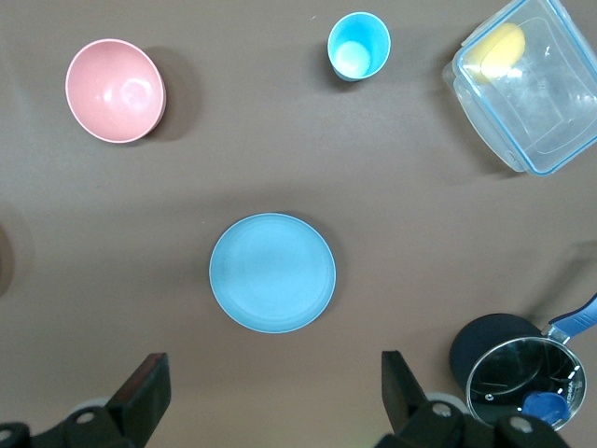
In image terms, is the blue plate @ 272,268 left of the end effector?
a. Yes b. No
a.

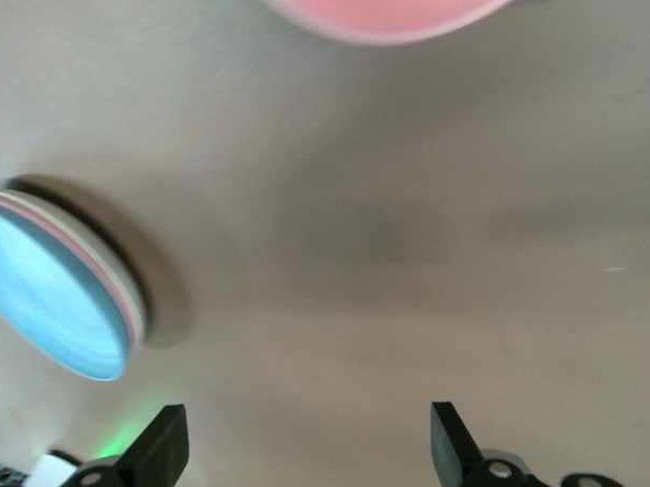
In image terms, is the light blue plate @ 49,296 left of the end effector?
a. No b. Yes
b.

